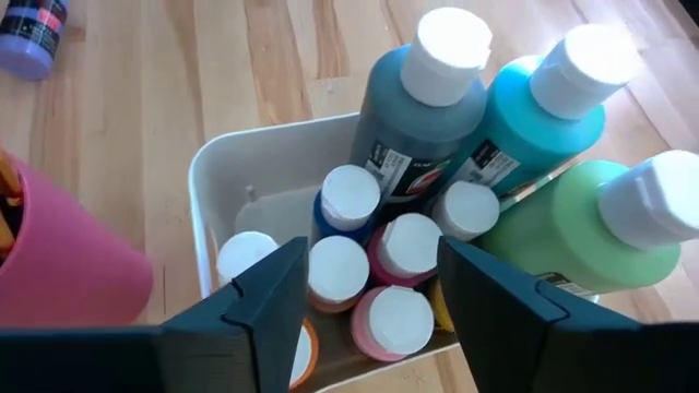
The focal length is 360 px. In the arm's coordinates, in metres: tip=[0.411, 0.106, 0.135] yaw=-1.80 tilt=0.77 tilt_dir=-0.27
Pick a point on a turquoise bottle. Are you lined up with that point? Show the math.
Turquoise bottle: pixel (542, 120)
Spot straight below the gripper: (368, 279)
Gap right in the picture: about 0.067 m
Gap up in the picture: about 0.057 m
Picture right, in the arm's axes = (cos(yaw), sin(yaw)) = (cos(-1.80), sin(-1.80)) = (-0.227, -0.974)
Picture up, in the arm's axes = (-sin(yaw), cos(yaw)) = (0.974, -0.227)
Move = gap right * picture right + gap up * picture up = 0.067 * (-0.227, -0.974) + 0.057 * (0.974, -0.227) = (0.040, -0.078) m
Goal = tip + move = (0.411, 0.106) + (0.040, -0.078) = (0.451, 0.028) m
Length of the move = sqrt(0.040^2 + (-0.078)^2) = 0.088 m
Lined up (within 0.02 m)? 0.088 >= 0.02, so no
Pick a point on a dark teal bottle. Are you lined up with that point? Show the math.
Dark teal bottle: pixel (421, 120)
Spot straight below the gripper: (368, 279)
Gap right in the picture: about 0.018 m
Gap up in the picture: about 0.055 m
Picture right, in the arm's axes = (cos(yaw), sin(yaw)) = (cos(-1.80), sin(-1.80)) = (-0.227, -0.974)
Picture up, in the arm's axes = (-sin(yaw), cos(yaw)) = (0.974, -0.227)
Move = gap right * picture right + gap up * picture up = 0.018 * (-0.227, -0.974) + 0.055 * (0.974, -0.227) = (0.049, -0.030) m
Goal = tip + move = (0.411, 0.106) + (0.049, -0.030) = (0.460, 0.076) m
Length of the move = sqrt(0.049^2 + (-0.030)^2) = 0.057 m
Lined up (within 0.02 m)? 0.057 >= 0.02, so no
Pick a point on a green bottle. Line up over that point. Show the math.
Green bottle: pixel (595, 236)
Spot straight below the gripper: (368, 279)
Gap right in the picture: about 0.078 m
Gap up in the picture: about 0.010 m
Picture right, in the arm's axes = (cos(yaw), sin(yaw)) = (cos(-1.80), sin(-1.80)) = (-0.227, -0.974)
Picture up, in the arm's axes = (-sin(yaw), cos(yaw)) = (0.974, -0.227)
Move = gap right * picture right + gap up * picture up = 0.078 * (-0.227, -0.974) + 0.010 * (0.974, -0.227) = (-0.008, -0.078) m
Goal = tip + move = (0.411, 0.106) + (-0.008, -0.078) = (0.403, 0.028) m
Length of the move = sqrt((-0.008)^2 + (-0.078)^2) = 0.078 m
Already lined up (within 0.02 m)? 0.078 >= 0.02, so no
